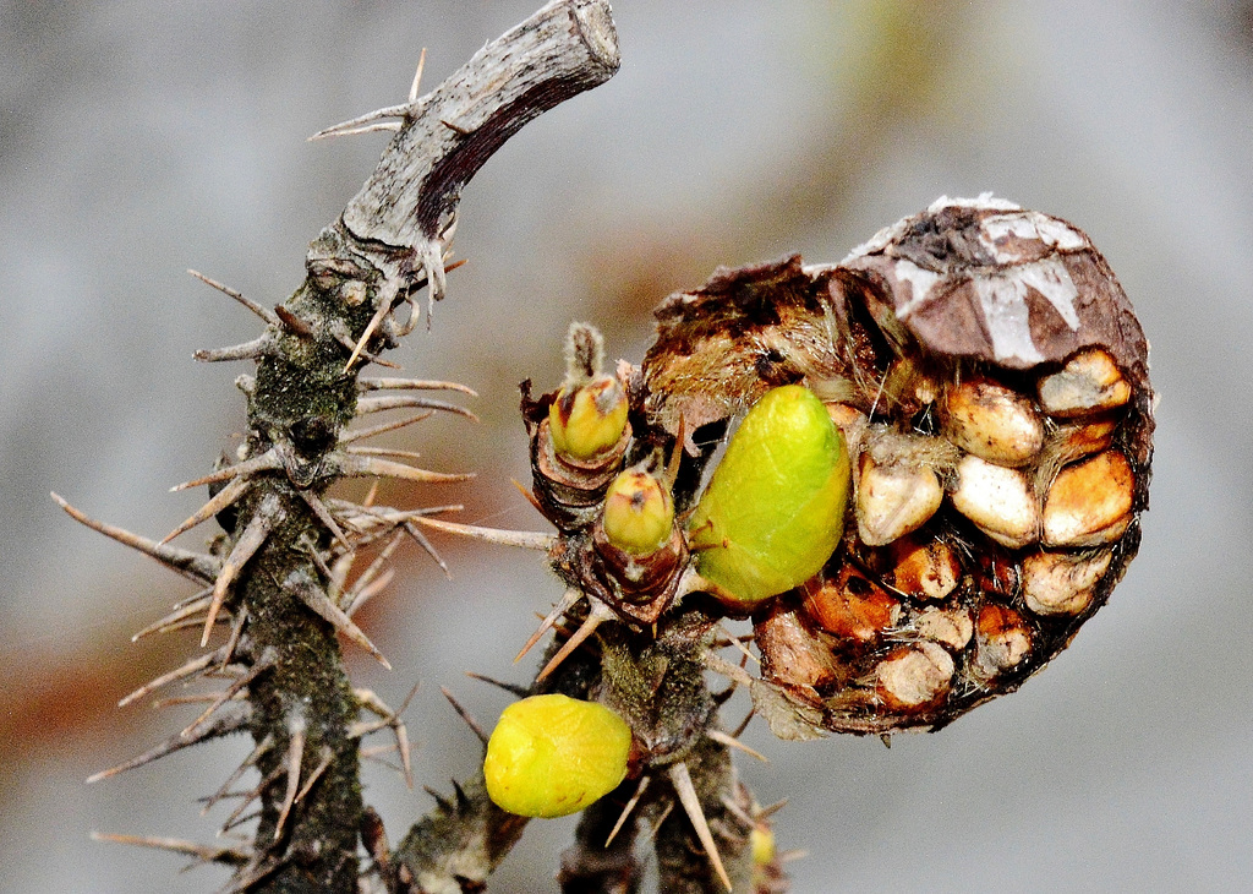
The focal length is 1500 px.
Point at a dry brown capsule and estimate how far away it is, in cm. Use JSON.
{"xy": [986, 425], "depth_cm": 6.5}
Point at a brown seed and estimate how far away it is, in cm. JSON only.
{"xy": [1084, 385], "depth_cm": 6.4}
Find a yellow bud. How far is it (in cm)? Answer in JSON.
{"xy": [556, 755], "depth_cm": 7.0}
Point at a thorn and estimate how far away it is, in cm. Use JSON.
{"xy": [151, 546], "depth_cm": 8.1}
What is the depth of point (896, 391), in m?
0.070
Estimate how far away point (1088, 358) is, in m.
0.064
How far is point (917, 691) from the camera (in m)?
0.069
